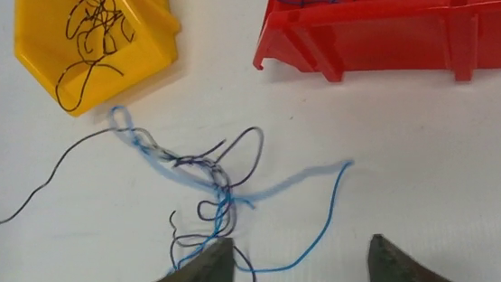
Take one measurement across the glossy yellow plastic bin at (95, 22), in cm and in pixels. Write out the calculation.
Physical span ≈ 13.6 cm
Opposite edges: (14, 46), (176, 46)
Span in the image = 176 − 14 = 162 px
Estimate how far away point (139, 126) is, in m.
0.368
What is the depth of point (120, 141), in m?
0.374
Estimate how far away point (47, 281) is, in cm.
37.4
